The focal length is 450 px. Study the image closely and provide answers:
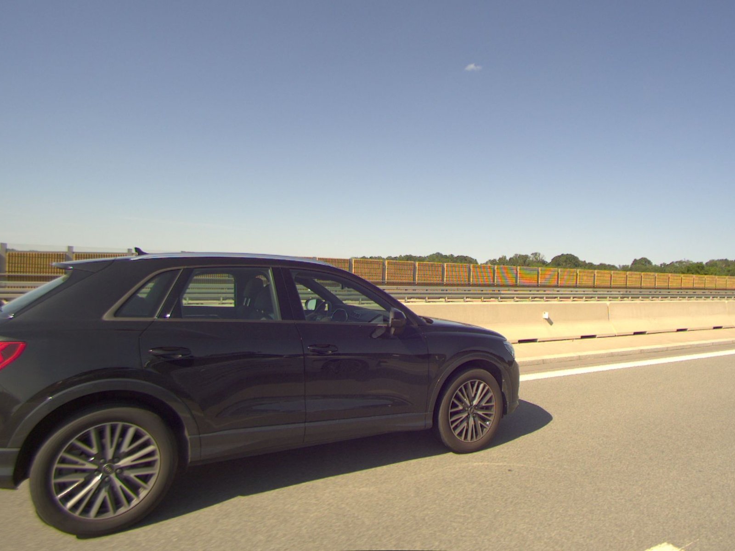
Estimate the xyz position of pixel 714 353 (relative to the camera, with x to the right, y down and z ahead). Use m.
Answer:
(7.19, 1.56, 8.91)

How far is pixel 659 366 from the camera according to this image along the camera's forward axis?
758cm

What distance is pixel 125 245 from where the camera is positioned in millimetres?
19249

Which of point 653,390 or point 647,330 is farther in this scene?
point 647,330

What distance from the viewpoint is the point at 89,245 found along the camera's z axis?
18845mm

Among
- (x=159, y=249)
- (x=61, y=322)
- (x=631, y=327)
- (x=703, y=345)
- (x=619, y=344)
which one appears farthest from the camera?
(x=159, y=249)

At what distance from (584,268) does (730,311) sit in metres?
19.1

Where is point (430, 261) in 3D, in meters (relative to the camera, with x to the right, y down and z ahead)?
(3.70, -0.79, 26.10)

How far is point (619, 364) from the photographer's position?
7628 mm

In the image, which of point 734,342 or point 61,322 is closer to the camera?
point 61,322

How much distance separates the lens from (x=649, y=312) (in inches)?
464

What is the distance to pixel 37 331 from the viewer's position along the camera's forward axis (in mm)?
3124

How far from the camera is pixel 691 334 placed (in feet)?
36.3

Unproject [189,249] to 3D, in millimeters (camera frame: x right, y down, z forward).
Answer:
(-7755, -1112, 20384)

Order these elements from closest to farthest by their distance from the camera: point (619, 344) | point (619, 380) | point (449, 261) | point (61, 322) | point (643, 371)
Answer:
point (61, 322)
point (619, 380)
point (643, 371)
point (619, 344)
point (449, 261)

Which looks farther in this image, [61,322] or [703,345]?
[703,345]

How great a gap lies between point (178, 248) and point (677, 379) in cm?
1899

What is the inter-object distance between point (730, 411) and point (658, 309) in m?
7.98

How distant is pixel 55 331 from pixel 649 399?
626 cm

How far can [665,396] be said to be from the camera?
564cm

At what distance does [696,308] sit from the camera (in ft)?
42.5

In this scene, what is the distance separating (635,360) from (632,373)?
1384 millimetres

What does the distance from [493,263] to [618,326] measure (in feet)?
58.1
